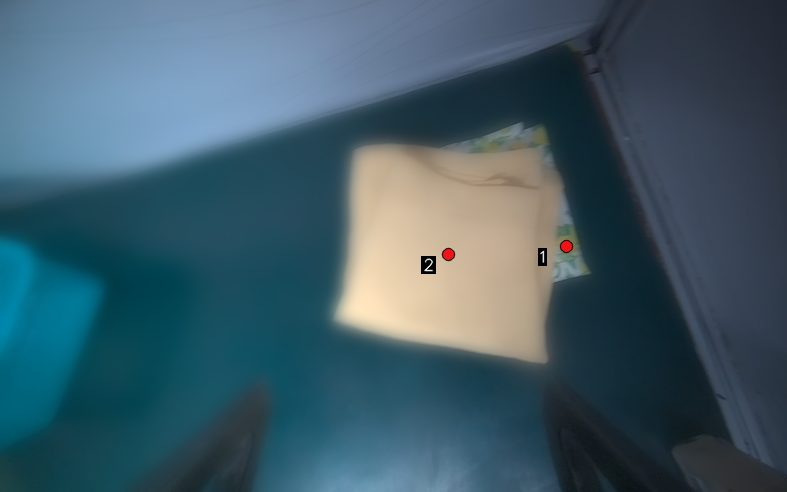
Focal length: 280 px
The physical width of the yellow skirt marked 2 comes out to 236 millimeters.
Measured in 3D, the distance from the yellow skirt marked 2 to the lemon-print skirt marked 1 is 142 millimeters.
